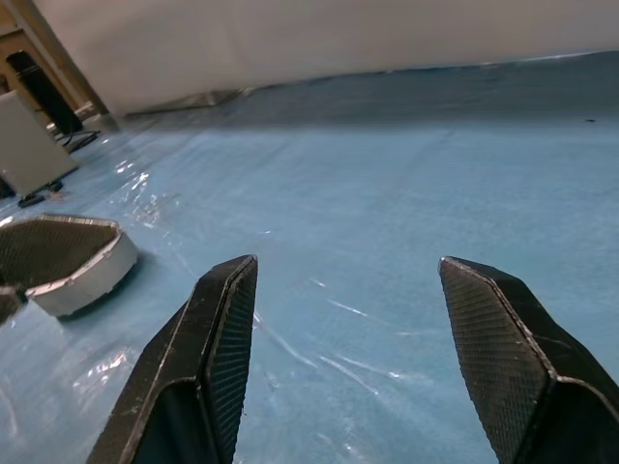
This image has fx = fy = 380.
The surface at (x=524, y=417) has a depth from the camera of 6.4 cm.
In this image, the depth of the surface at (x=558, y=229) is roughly 20.9 cm.
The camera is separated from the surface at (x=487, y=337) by 7.7 cm.
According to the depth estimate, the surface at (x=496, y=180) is 26.5 cm from the camera.
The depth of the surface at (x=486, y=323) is 7.8 cm.
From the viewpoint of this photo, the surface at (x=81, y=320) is 30.5 cm away.
